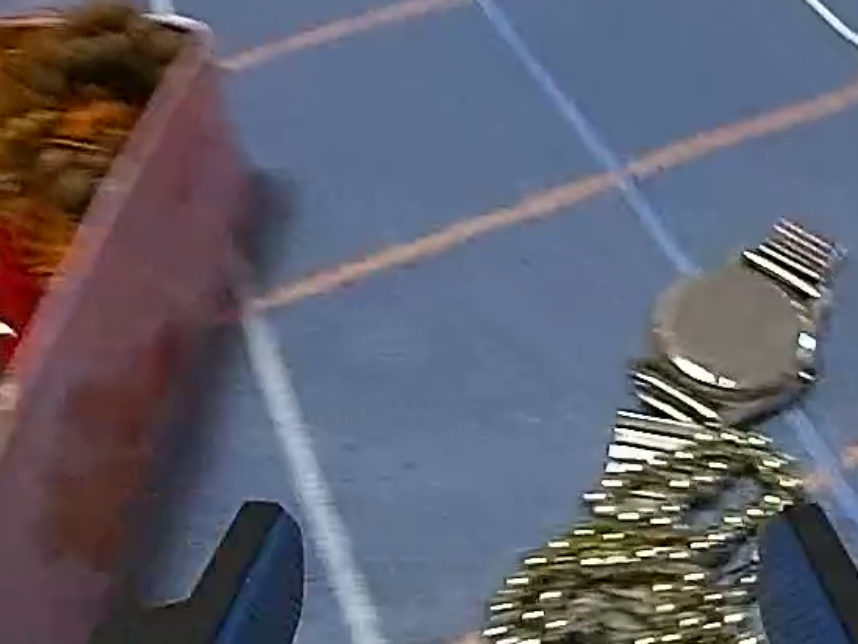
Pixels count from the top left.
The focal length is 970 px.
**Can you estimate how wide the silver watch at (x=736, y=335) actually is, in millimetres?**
34 mm

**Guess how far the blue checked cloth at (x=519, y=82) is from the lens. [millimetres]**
254 mm

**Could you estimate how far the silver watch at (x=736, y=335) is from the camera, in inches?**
7.5 in

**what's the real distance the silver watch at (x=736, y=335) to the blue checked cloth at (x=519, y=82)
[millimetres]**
100 mm

